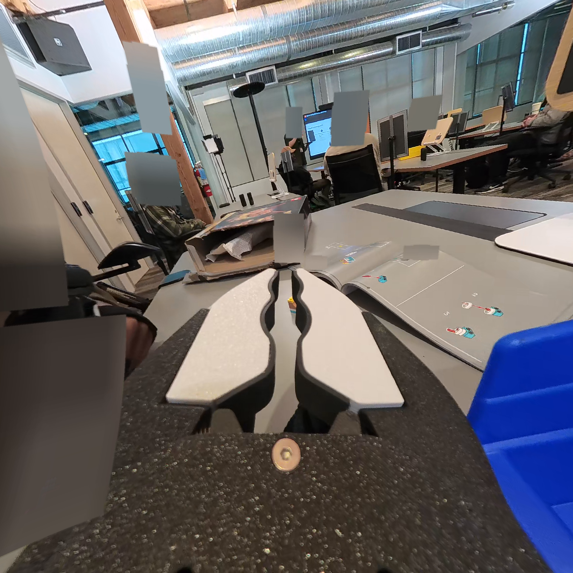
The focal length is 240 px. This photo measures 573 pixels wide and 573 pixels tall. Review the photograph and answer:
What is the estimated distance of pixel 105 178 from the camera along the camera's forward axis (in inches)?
136.72

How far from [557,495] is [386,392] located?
128 mm

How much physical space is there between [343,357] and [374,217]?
604 millimetres

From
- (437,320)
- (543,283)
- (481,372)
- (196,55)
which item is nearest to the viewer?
(481,372)

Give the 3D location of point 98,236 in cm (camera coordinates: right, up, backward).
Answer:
(-222.7, 58.7, -284.1)

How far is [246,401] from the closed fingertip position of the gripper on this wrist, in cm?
8.7

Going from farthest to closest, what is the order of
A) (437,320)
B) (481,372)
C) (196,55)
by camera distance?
(196,55) → (437,320) → (481,372)

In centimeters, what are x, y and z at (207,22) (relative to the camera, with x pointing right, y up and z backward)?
(-112.2, 376.6, -342.9)

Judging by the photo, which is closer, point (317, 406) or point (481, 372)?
point (317, 406)

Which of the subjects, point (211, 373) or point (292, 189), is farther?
point (292, 189)

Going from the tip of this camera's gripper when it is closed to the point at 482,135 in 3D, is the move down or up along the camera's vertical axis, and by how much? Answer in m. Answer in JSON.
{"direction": "up", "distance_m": 2.280}

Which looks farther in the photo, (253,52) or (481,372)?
(253,52)

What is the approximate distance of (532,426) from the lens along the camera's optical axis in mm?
97

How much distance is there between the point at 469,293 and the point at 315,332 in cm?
24.7

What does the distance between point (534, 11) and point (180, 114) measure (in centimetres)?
667.2

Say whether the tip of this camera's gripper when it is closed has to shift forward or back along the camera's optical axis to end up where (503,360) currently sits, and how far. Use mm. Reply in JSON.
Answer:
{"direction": "back", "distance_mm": 60}

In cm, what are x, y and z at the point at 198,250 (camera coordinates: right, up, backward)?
(-21.2, 8.6, -57.7)

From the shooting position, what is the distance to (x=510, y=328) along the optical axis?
21.1cm

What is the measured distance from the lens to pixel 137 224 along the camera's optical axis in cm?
391.9

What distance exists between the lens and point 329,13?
371.0 cm

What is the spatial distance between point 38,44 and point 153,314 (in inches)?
174.85

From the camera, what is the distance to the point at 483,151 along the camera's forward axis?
2.012 m

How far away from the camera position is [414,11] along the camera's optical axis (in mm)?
4140

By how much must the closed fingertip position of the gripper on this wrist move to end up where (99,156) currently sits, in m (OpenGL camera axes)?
(-3.033, 2.109, -3.762)

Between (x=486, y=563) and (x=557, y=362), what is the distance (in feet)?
0.265

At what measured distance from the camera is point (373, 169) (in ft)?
7.122

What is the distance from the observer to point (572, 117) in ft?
8.476
